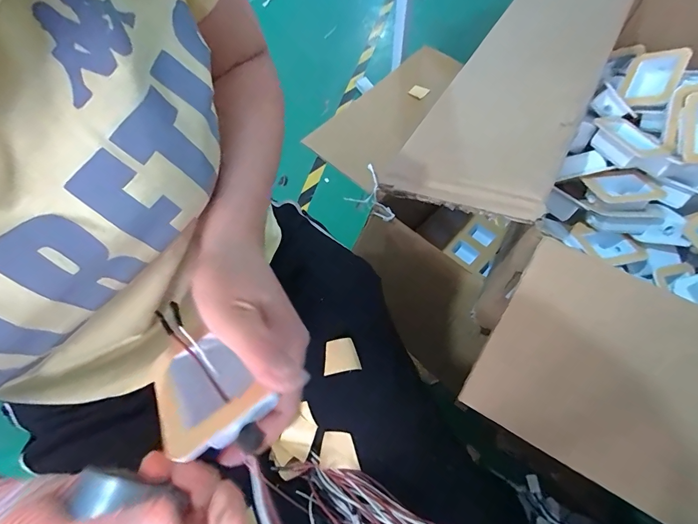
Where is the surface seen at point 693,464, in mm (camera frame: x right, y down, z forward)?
(249, 146, 264)

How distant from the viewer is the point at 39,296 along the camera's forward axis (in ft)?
0.584

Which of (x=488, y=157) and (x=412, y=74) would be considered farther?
(x=412, y=74)

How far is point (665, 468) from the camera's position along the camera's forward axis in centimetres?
27.0

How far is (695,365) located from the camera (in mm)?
259

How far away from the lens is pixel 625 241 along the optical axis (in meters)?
0.468

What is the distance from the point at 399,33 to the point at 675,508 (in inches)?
43.17

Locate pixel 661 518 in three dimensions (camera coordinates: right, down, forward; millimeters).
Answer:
(227, 186, 266)

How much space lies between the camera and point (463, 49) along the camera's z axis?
3.517 ft

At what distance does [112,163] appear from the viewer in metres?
0.175

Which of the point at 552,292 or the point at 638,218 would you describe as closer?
the point at 552,292

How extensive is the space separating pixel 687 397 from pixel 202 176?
14.44 inches

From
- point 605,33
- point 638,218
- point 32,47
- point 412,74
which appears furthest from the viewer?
point 412,74

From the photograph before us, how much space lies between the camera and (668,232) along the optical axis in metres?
0.442

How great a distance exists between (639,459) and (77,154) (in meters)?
0.414

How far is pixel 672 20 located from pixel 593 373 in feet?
2.122

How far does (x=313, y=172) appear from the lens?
1.234 meters

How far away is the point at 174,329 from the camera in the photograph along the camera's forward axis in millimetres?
224

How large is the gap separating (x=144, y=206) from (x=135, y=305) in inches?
3.77

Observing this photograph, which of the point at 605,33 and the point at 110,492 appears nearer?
the point at 110,492

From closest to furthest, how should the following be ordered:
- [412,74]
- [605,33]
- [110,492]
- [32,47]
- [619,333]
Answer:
1. [32,47]
2. [110,492]
3. [619,333]
4. [605,33]
5. [412,74]

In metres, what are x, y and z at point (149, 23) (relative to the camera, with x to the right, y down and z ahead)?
(-0.096, -0.115, 0.175)

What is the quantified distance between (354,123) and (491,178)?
0.374 m
